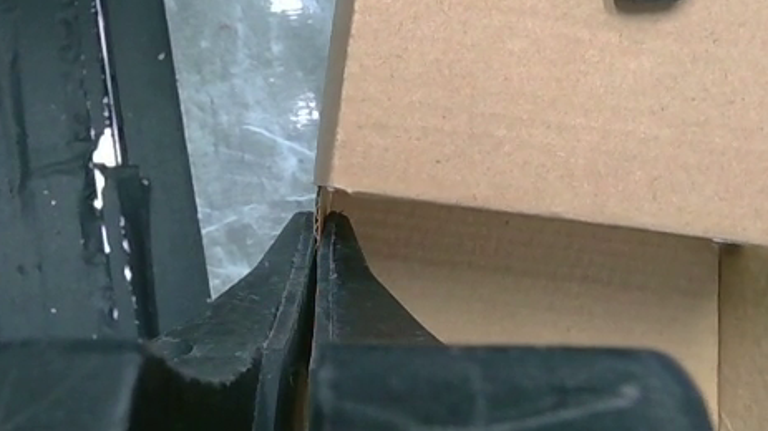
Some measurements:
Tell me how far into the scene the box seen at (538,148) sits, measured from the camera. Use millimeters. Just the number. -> 113
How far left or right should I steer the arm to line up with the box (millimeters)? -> right by 39
